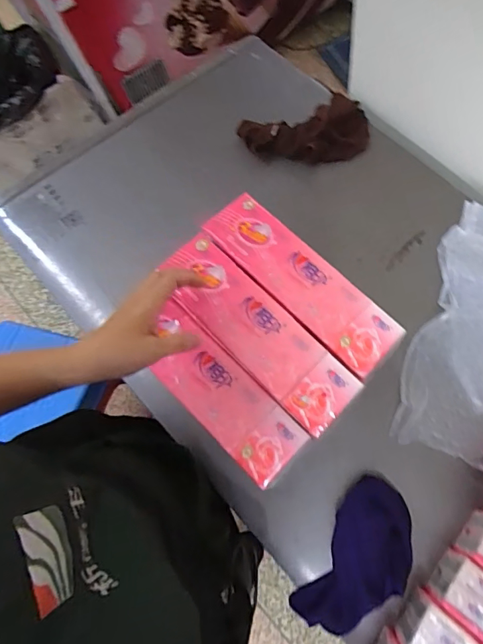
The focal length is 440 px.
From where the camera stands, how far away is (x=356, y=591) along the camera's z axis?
0.485m

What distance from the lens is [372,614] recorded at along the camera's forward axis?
0.490 metres

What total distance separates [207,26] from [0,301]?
1.166 meters

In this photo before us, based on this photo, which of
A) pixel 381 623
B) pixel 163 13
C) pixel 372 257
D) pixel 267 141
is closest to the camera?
pixel 381 623

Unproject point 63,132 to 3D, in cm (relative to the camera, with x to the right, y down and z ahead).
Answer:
(-48.7, -57.7, 141.3)

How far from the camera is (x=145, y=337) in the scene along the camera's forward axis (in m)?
0.436

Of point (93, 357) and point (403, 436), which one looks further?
point (403, 436)

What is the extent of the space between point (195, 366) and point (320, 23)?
5.971 ft

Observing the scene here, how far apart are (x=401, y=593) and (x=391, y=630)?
0.120ft

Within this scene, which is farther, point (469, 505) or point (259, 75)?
point (259, 75)

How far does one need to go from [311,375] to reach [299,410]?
0.126 ft

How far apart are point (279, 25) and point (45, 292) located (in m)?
1.377

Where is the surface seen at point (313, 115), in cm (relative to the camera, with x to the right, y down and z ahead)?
(12.7, -34.3, 68.2)

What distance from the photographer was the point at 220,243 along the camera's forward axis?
554mm

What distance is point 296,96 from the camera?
70.4 centimetres

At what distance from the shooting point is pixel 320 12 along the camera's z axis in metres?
1.700

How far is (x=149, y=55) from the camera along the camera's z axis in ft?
4.838

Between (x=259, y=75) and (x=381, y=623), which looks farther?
(x=259, y=75)

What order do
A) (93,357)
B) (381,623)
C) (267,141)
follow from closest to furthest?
(93,357) → (381,623) → (267,141)

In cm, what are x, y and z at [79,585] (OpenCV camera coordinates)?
(-8.6, 15.3, 31.8)

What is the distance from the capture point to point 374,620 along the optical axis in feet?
1.603

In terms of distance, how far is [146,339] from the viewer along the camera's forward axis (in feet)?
1.430

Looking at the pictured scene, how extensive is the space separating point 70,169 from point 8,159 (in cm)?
82.6
